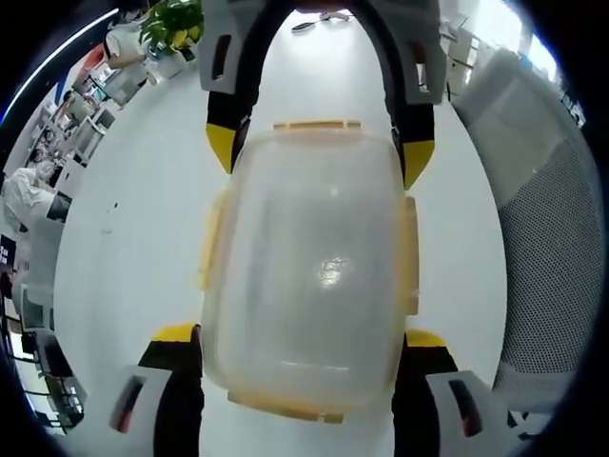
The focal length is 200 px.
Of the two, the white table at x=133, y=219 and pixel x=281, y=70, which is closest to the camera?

Pretty sure it's the white table at x=133, y=219.

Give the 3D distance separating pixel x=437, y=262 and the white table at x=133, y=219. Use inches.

15.8 in or so.

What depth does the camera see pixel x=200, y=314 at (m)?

That's 0.172 m.

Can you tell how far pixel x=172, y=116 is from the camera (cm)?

I'd estimate 31.3 cm.

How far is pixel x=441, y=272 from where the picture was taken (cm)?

Roughly 14.8 cm from the viewpoint.

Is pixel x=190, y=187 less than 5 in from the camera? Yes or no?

no

